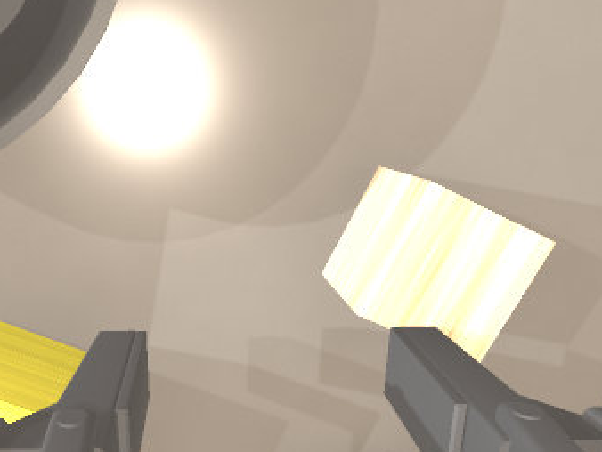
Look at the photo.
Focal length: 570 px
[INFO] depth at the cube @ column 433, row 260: 131 mm.
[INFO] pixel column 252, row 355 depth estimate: 162 mm.
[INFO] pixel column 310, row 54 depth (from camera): 149 mm.
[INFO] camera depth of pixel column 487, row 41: 158 mm.
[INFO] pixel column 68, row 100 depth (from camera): 138 mm.
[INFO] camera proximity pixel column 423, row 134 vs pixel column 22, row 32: Pixel column 22, row 32.
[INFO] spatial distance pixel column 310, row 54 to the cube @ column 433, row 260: 60 mm.
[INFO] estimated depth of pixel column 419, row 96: 157 mm.
